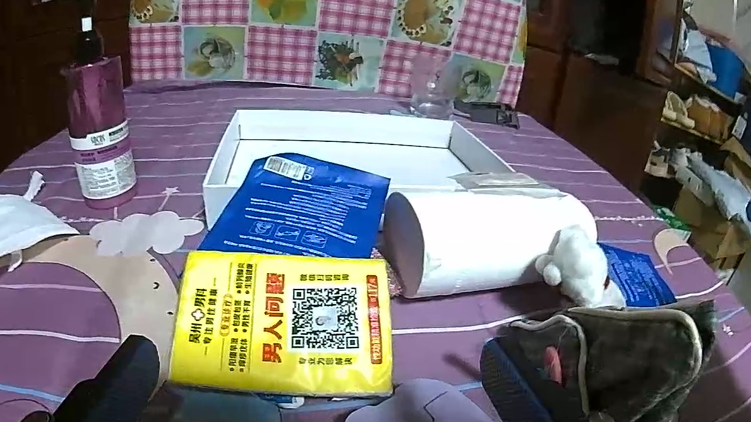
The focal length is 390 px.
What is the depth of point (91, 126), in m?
0.273
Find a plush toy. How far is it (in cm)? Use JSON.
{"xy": [578, 265], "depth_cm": 18.0}
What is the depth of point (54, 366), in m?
0.170
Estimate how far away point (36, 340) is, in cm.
18.2
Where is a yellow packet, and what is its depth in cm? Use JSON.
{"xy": [294, 325], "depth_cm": 17.4}
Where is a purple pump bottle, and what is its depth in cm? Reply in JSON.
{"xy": [96, 115], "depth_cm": 27.2}
